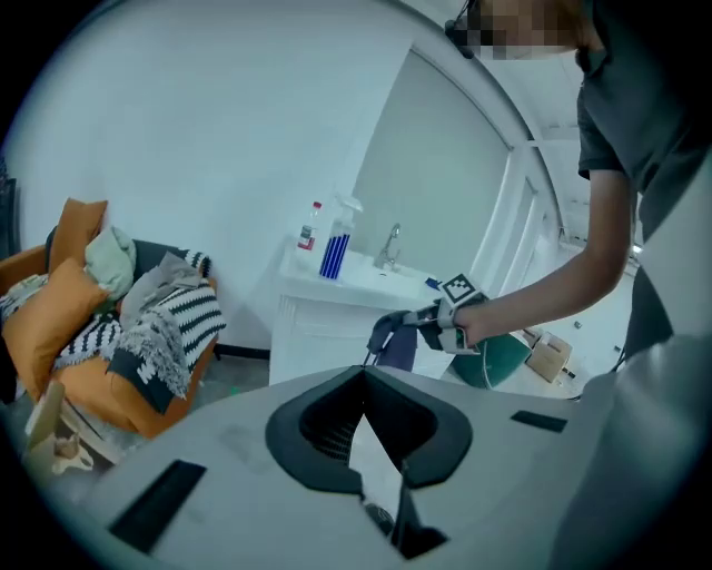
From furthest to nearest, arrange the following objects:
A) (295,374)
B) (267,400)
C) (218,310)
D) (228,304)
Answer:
1. (228,304)
2. (218,310)
3. (295,374)
4. (267,400)

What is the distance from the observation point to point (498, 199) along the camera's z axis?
1403 mm

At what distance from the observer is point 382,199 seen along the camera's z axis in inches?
40.57

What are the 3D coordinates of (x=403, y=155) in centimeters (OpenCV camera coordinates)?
(29.4, -86.8, 94.8)

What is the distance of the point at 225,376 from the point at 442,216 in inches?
73.91

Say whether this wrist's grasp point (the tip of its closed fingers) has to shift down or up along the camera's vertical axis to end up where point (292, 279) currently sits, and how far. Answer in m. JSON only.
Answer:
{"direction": "up", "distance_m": 0.063}

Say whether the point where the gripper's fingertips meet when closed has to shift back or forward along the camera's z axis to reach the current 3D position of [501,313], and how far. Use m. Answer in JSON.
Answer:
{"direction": "forward", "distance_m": 0.146}

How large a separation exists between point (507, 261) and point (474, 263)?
0.87 m

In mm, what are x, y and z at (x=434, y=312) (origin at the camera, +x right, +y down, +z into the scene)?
(158, 59, 336)

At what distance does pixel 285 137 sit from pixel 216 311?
0.84 m

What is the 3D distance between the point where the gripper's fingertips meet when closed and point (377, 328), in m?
0.29

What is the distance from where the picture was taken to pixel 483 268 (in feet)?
5.06

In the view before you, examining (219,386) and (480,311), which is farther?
(219,386)

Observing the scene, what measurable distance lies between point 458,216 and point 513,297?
135.1 cm

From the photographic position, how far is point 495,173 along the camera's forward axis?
127.7 centimetres

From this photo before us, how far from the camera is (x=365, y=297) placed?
445mm

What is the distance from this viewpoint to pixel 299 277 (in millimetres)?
365

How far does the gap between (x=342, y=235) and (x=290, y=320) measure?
0.866 ft

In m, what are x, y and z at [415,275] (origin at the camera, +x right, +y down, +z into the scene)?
(0.357, -0.056, 1.039)

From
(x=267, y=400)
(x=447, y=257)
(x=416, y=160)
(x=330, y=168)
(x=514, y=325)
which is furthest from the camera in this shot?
(x=447, y=257)

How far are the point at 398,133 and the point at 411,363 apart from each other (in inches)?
51.26

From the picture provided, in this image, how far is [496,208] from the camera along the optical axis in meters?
1.43

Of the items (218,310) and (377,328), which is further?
(218,310)

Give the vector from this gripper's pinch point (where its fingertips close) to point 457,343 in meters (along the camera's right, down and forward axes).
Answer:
(0.181, 0.061, 0.177)

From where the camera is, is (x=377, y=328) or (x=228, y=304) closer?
(x=377, y=328)

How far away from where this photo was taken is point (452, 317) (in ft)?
0.95

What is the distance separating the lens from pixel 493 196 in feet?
4.53
